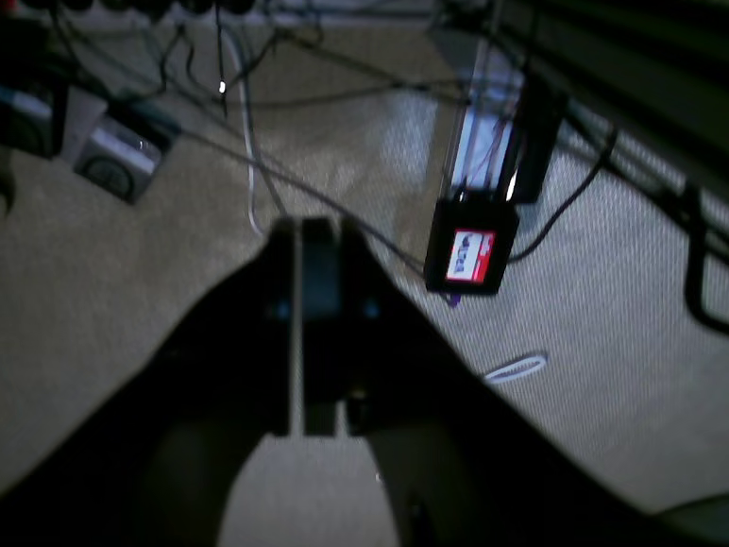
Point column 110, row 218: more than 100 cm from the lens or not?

No

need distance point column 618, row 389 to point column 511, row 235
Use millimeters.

420 mm

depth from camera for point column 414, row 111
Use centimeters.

64.1 cm

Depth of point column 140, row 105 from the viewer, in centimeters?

61.6 cm

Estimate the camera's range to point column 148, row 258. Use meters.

0.736 m

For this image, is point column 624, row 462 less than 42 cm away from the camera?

No

